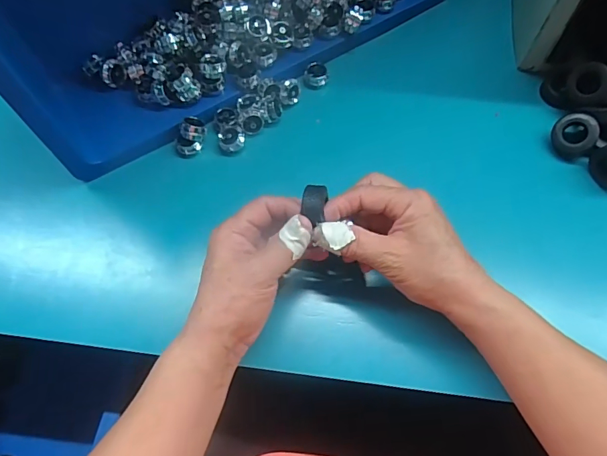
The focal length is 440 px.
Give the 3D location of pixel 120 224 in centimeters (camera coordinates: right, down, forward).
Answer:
(-16.4, -0.3, 39.3)

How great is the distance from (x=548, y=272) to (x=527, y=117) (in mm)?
161

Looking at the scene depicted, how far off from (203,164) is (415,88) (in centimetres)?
24.3

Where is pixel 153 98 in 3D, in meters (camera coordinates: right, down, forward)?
(-0.143, -0.124, 0.417)

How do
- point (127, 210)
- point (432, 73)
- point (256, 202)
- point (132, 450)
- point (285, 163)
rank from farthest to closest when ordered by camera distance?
point (432, 73) > point (285, 163) > point (127, 210) > point (256, 202) > point (132, 450)

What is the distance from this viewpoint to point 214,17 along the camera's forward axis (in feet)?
1.459

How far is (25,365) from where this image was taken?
0.561 m

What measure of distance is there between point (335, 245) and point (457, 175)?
18.9 centimetres

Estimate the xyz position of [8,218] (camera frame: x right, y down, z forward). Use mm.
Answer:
(-263, -9, 391)

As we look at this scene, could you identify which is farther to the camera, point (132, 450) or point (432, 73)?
point (432, 73)

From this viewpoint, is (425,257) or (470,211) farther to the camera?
(470,211)

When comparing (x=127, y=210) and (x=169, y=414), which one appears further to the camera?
(x=127, y=210)

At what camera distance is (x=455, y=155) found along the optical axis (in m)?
0.438

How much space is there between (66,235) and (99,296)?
71 millimetres

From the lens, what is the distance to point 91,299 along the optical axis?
0.356m

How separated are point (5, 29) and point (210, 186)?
0.683 ft

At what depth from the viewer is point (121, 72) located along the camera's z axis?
428mm

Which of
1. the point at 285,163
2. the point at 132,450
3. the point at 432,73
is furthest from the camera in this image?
the point at 432,73

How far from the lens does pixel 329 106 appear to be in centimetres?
45.4

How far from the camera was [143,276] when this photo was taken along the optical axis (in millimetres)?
369

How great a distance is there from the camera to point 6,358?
1.829 ft

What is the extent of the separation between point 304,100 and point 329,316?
221 millimetres

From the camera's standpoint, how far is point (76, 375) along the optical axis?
1.880 feet
